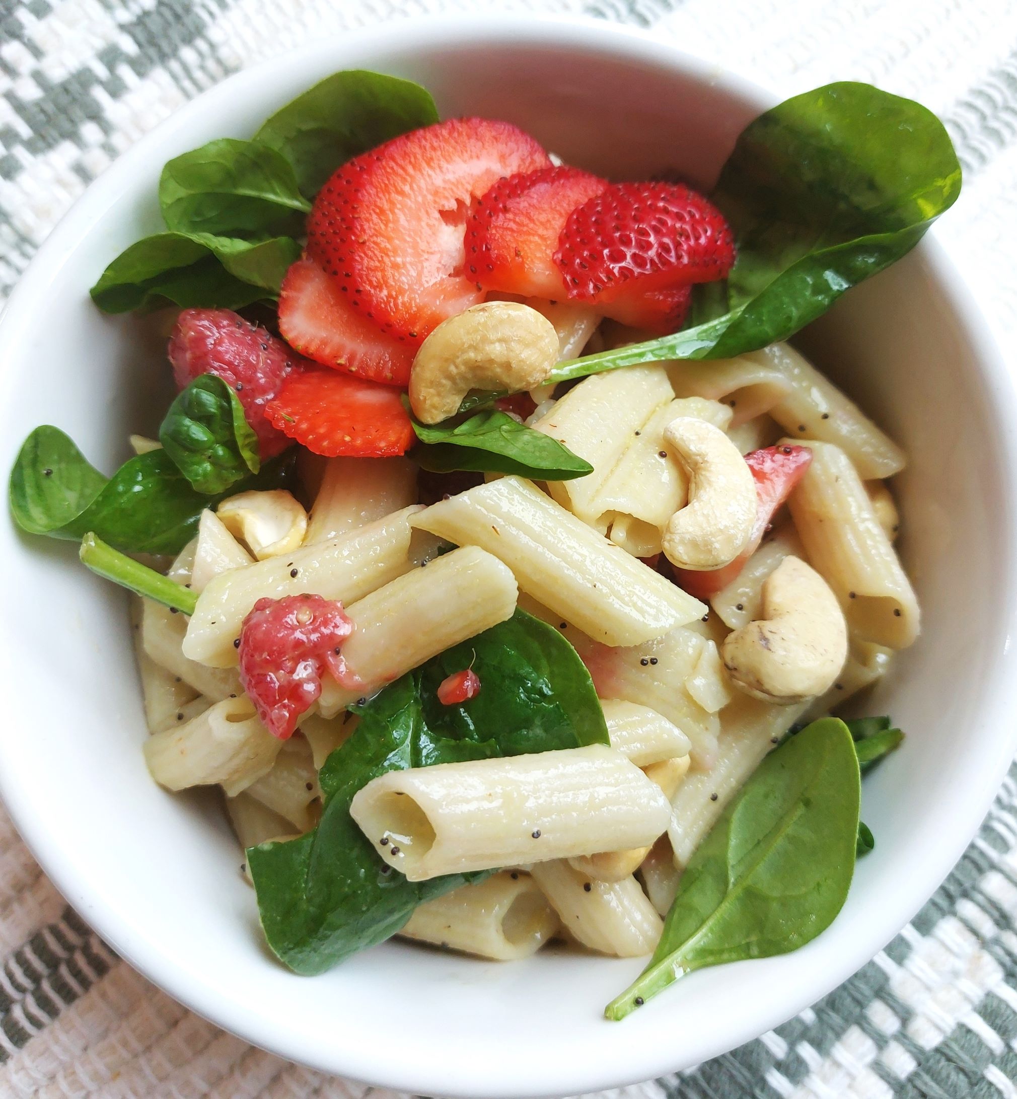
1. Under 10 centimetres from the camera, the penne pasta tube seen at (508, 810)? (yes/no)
no
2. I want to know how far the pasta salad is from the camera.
22.3 centimetres
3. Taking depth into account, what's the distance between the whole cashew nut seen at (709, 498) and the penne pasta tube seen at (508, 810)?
5.8 centimetres
